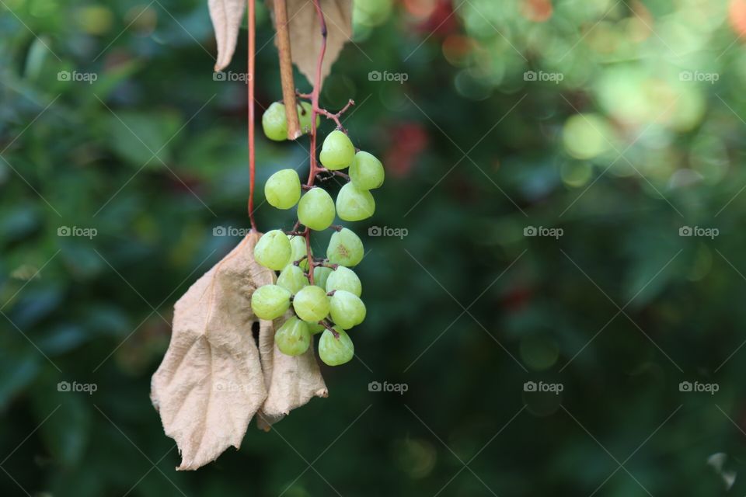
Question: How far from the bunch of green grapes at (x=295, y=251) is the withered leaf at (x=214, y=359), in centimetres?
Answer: 5.3 centimetres

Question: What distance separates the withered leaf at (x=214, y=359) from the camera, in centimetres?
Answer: 43.8 centimetres

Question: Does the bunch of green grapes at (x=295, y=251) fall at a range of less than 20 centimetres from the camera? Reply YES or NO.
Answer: NO

